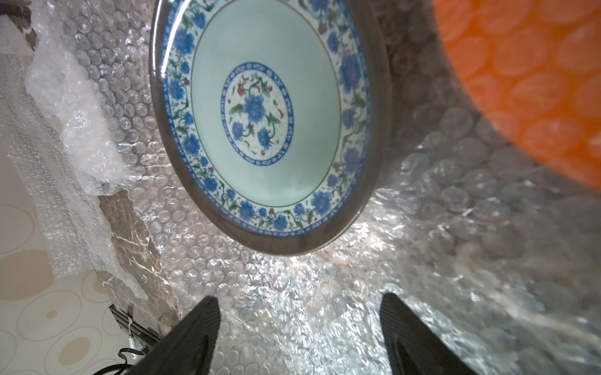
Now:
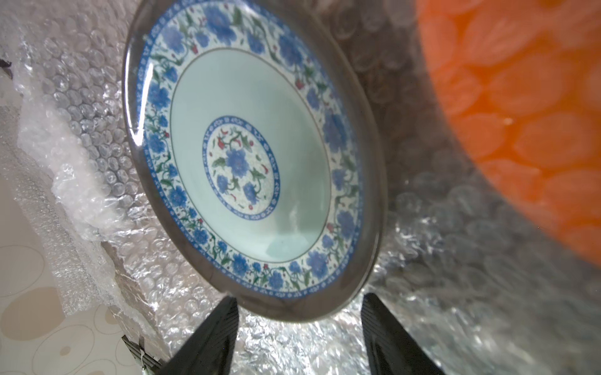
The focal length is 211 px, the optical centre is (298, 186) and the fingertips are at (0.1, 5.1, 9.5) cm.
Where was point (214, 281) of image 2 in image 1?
[221, 225]
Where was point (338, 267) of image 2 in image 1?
[340, 201]
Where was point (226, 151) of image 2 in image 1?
[244, 97]
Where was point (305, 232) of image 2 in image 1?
[312, 175]
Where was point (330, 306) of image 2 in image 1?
[330, 236]
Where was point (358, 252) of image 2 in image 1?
[360, 182]
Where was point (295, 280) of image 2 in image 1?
[298, 220]
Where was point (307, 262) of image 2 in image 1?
[311, 202]
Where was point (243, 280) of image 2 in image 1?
[249, 224]
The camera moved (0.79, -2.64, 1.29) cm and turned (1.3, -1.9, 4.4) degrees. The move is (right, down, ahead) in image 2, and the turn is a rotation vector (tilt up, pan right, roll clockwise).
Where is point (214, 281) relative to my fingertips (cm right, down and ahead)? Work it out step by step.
Same point in image 1: (221, 225)
Lens distortion: small
Without the rotation = (221, 225) rotated by (-1.3, 1.9, -4.4) degrees = (232, 235)
Disparity in y = 235 - 281 = -46 px
Pixels from centre = 235 - 186 = 49 px
Depth = (focal length * move down - pixels from centre * move ahead) / disparity = (211 * (-2.64) - 49 * 1.29) / (-46) = (-557.04 - 63.21) / (-46) = -620.25 / (-46) = 13.5 cm
Right of the camera ≈ -5.4 cm
Down from the camera ≈ 5.7 cm
Offset = (right, down, depth) - fingertips = (-5.4, 5.7, 13.5) - (0.1, 5.1, 9.5) = (-5.5, 0.6, 4.0) cm
If I closed now, would that point be between the fingertips? no
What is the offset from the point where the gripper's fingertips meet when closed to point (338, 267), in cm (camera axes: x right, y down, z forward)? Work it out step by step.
Same point in image 1: (340, 201)
Lens distortion: small
Without the rotation = (340, 201) rotated by (-1.3, 1.9, -4.4) degrees = (349, 202)
Disparity in y = 202 - 267 = -65 px
Pixels from centre = 202 - 186 = 16 px
Depth = (focal length * move down - pixels from centre * move ahead) / disparity = (211 * (-2.64) - 16 * 1.29) / (-65) = (-557.04 - 20.64) / (-65) = -577.68 / (-65) = 8.9 cm
Right of the camera ≈ 1.7 cm
Down from the camera ≈ 3.2 cm
Offset = (right, down, depth) - fingertips = (1.7, 3.2, 8.9) - (0.1, 5.1, 9.5) = (1.6, -1.9, -0.6) cm
If I closed now, would that point be between the fingertips? no
